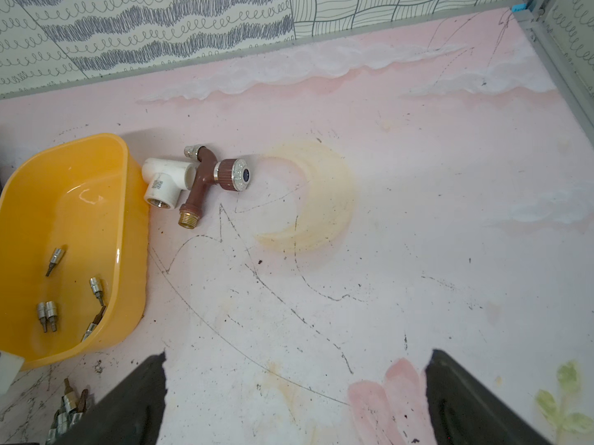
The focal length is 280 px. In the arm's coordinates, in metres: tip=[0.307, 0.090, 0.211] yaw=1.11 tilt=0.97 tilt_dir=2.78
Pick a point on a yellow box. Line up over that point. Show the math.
Yellow box: at (72, 203)
Going straight down, the gripper lands at: (323, 369)
Gap right in the image ~ -0.345 m
Gap up in the image ~ 0.191 m
Image right, in the arm's axes = (cos(yaw), sin(yaw)) = (cos(1.11), sin(1.11)) = (0.445, 0.896)
Image up, in the arm's axes = (-sin(yaw), cos(yaw)) = (-0.896, 0.445)
Move = gap right * image right + gap up * image up = -0.345 * (0.445, 0.896) + 0.191 * (-0.896, 0.445) = (-0.325, -0.224) m
Target = tip + move = (0.307, 0.090) + (-0.325, -0.224) = (-0.018, -0.134) m
Distance to move = sqrt((-0.325)**2 + (-0.224)**2) = 0.395 m
Lined up before the move (within 0.02 m)? 0.395 >= 0.02, so no
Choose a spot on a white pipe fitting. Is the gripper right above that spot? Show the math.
White pipe fitting: at (169, 176)
Going straight down, the gripper lands at: (323, 369)
Gap right in the image ~ -0.182 m
Gap up in the image ~ 0.198 m
Image right, in the arm's axes = (cos(yaw), sin(yaw)) = (cos(1.11), sin(1.11)) = (0.445, 0.896)
Image up, in the arm's axes = (-sin(yaw), cos(yaw)) = (-0.896, 0.445)
Move = gap right * image right + gap up * image up = -0.182 * (0.445, 0.896) + 0.198 * (-0.896, 0.445) = (-0.258, -0.075) m
Target = tip + move = (0.307, 0.090) + (-0.258, -0.075) = (0.049, 0.015) m
Distance to move = sqrt((-0.258)**2 + (-0.075)**2) = 0.269 m
Lined up (within 0.02 m)? 0.269 >= 0.02, so no
